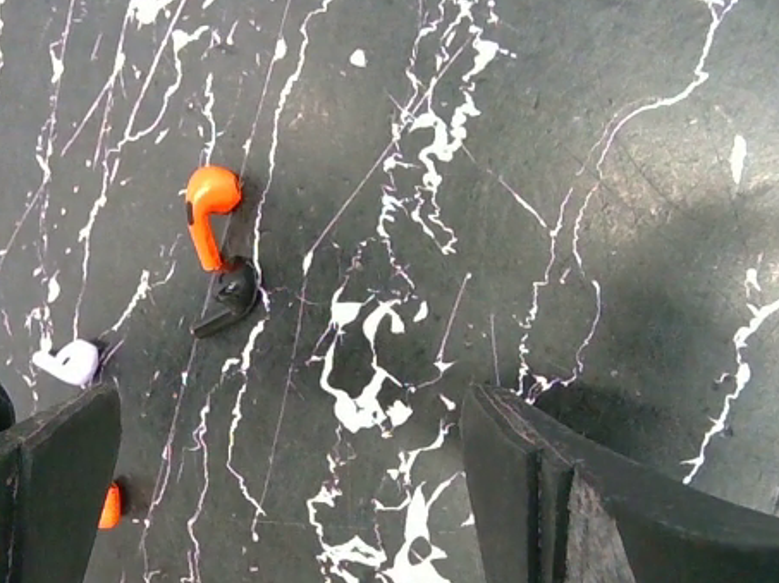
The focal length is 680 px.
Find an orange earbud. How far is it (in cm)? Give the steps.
Pixel: (212, 193)
Edge pixels: (214, 165), (214, 270)
Size in the image = 270 - 165 = 105 px
Physical size ~ 3.3 cm
Distance from the camera = focal length * physical size / size in the image = 680 * 3.3 / 105 = 21.4 cm
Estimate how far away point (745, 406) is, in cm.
15.8
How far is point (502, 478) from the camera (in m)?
0.119
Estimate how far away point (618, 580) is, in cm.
7.6
